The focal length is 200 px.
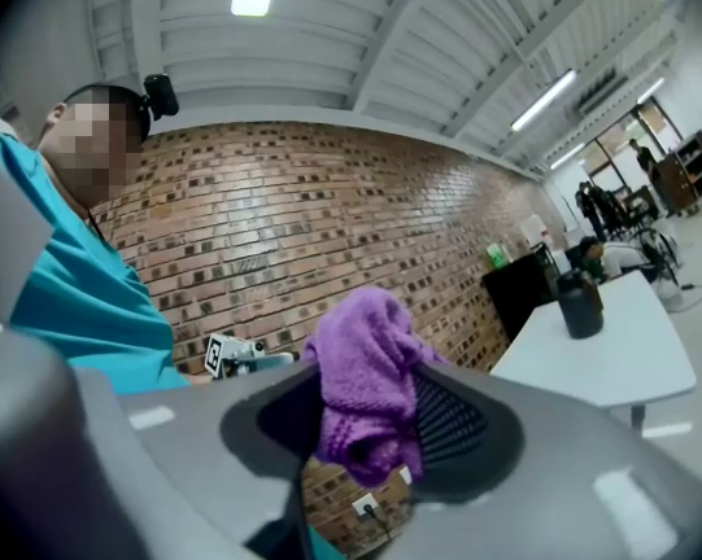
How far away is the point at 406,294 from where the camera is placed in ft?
3.090

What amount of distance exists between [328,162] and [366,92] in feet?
2.926

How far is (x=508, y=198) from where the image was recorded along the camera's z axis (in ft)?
6.516

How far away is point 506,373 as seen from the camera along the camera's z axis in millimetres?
503

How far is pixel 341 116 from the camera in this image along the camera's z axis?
1310mm

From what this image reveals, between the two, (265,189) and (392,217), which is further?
(392,217)

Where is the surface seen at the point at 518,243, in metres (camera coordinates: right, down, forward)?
(1.789, -0.381, 1.647)

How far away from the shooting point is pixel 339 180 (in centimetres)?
104.2

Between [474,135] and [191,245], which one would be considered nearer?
[191,245]

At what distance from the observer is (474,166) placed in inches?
74.70

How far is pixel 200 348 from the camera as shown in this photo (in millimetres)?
593

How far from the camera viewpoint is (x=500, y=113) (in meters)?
1.819

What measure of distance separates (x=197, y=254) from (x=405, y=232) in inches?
40.18

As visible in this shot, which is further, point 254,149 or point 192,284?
point 254,149

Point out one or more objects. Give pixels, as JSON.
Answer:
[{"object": "cloth", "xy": [362, 379]}]

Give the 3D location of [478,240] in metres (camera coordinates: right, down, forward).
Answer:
(1.001, -0.307, 1.339)

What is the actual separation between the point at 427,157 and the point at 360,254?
1328 millimetres

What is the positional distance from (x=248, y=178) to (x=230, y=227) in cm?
29.6
